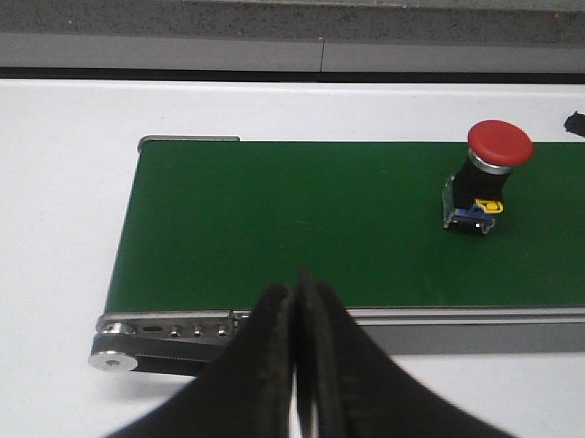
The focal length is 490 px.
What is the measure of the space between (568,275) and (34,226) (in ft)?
1.336

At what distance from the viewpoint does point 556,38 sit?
51.7 cm

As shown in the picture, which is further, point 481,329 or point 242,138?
point 242,138

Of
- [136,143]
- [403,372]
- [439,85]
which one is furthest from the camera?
[439,85]

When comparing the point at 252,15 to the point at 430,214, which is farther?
the point at 252,15

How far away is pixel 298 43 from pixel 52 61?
0.264m

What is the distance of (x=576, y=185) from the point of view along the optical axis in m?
0.382

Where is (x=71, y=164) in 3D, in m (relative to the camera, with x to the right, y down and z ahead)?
(-0.205, -0.051, 0.459)

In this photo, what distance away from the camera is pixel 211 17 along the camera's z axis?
488mm

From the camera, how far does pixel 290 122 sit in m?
0.514

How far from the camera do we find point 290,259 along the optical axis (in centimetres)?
32.6

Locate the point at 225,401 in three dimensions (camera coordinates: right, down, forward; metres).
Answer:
(-0.009, 0.024, 0.065)

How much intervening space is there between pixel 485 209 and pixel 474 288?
5.2cm

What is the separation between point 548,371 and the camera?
0.364m

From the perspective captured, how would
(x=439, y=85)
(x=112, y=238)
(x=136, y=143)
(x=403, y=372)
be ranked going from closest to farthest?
(x=403, y=372) < (x=112, y=238) < (x=136, y=143) < (x=439, y=85)

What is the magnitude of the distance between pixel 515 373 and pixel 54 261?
359mm

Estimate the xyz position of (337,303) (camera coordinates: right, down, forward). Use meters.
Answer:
(0.009, 0.017, 0.099)

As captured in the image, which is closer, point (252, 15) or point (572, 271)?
point (572, 271)

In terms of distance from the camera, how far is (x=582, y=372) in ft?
1.197

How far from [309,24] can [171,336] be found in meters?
0.346

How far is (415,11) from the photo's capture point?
1.607 feet

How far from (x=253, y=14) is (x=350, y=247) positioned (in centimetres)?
28.0

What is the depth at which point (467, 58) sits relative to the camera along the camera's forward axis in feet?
1.781
